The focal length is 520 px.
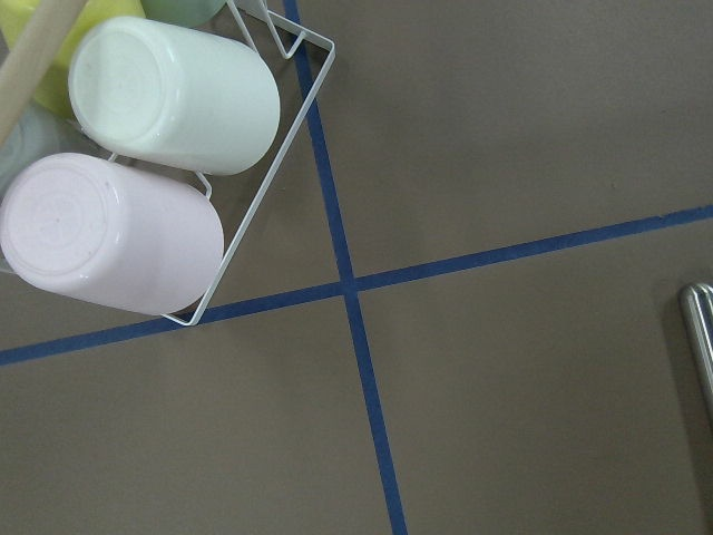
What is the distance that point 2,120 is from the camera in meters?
0.200

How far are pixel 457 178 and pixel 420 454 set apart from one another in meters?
0.196

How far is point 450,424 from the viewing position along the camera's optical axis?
1.178 feet

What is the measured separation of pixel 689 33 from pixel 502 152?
0.175 m

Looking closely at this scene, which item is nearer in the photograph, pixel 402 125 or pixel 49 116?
pixel 49 116

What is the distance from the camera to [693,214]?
0.379 meters

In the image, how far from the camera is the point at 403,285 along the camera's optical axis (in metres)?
0.369

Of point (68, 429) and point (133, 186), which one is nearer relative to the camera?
point (133, 186)

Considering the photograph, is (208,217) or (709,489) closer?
(208,217)

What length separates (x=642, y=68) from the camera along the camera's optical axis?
390 millimetres

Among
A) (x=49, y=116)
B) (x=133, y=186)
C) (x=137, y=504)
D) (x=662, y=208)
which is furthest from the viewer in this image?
(x=662, y=208)

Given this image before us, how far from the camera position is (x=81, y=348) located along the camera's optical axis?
0.358 m

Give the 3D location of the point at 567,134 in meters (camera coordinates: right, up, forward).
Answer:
(0.156, 0.101, 0.383)

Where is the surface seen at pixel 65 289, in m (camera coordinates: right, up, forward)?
(-0.116, -0.007, 0.207)

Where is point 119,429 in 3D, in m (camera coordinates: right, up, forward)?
(-0.162, -0.108, 0.353)

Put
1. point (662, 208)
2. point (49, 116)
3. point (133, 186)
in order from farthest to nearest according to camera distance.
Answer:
point (662, 208) > point (49, 116) > point (133, 186)

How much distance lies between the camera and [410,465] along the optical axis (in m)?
0.355

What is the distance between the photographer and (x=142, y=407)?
1.164 feet

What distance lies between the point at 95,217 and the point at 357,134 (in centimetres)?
21.7

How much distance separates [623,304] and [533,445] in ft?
0.391

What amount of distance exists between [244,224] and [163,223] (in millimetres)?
135

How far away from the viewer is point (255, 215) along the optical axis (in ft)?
1.217

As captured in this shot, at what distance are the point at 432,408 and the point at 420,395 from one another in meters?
0.012
